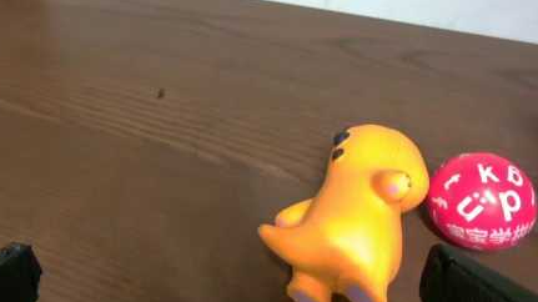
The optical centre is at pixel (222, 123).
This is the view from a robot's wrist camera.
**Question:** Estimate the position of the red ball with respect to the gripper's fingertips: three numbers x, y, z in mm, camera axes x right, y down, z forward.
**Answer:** [159, 11, 150]

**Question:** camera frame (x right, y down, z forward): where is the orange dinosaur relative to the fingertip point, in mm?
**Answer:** [59, 25, 115]

